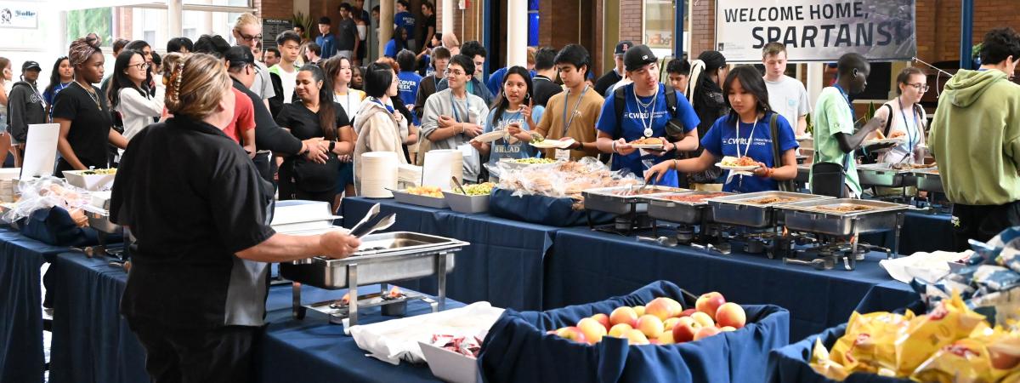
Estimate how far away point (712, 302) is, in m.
2.457
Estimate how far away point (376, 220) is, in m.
2.621
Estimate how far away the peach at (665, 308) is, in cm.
243.2
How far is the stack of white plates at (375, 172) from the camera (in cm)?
559.8
